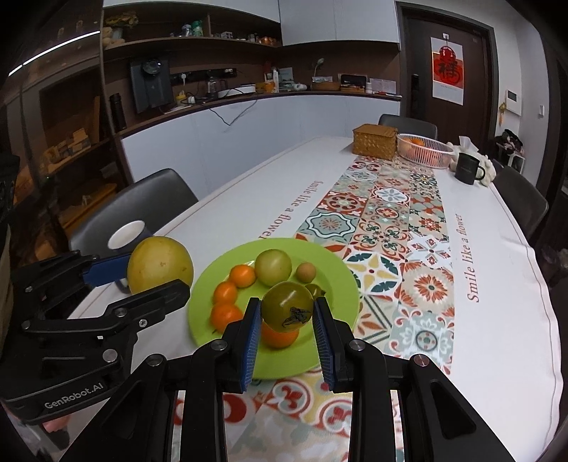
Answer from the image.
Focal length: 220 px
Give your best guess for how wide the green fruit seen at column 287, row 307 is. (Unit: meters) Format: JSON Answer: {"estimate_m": 0.029}
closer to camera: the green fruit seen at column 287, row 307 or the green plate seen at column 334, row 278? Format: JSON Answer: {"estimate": "green fruit"}
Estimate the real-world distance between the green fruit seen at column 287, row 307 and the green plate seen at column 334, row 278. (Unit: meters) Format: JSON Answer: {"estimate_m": 0.188}
